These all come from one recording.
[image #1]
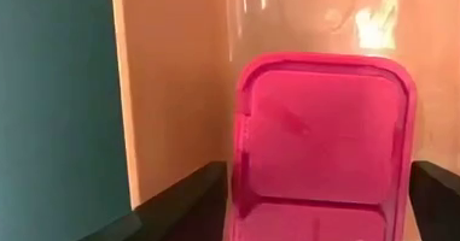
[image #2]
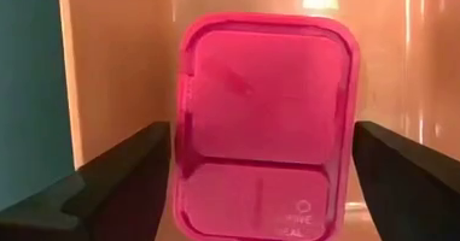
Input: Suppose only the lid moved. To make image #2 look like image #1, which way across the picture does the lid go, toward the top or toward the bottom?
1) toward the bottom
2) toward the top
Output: 1
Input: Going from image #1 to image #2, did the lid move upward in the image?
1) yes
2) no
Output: 1
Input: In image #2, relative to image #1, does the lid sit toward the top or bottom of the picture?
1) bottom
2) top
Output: 2
